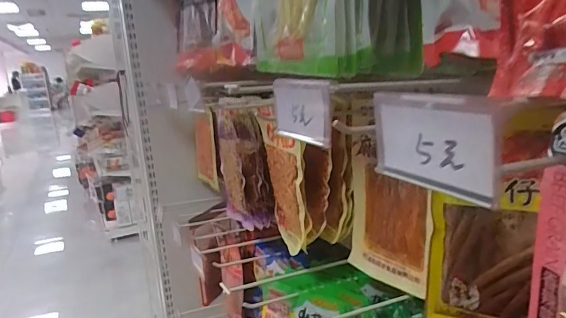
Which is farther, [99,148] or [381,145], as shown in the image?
[99,148]

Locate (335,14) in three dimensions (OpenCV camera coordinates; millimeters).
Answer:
(53, -146, 443)

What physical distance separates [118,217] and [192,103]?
91.17 inches

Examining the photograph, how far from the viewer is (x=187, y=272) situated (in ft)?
4.15

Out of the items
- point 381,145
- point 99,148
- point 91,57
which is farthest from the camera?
point 99,148

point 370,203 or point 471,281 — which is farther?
point 370,203

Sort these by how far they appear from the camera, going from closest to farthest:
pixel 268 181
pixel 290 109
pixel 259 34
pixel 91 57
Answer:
pixel 290 109 → pixel 259 34 → pixel 268 181 → pixel 91 57

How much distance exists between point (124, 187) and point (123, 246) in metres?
0.41

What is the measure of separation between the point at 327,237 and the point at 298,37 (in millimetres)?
357

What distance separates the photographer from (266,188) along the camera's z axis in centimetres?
83.3

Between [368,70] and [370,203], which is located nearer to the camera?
[368,70]

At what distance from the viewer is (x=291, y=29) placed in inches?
19.40

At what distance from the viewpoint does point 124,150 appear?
2.51 m

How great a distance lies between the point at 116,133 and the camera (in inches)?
109.17

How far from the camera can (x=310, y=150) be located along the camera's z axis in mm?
678

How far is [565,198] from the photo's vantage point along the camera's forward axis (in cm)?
34.8

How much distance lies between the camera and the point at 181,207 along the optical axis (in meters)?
1.19

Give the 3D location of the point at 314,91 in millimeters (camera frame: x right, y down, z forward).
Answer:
(23, -48, 309)

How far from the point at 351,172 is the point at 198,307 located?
30.07 inches

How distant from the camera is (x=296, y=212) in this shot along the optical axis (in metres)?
0.70

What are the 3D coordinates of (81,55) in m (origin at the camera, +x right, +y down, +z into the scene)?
(-0.971, -0.498, 2.098)

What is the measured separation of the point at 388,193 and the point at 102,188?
2451mm

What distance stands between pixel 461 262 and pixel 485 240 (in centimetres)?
3.7
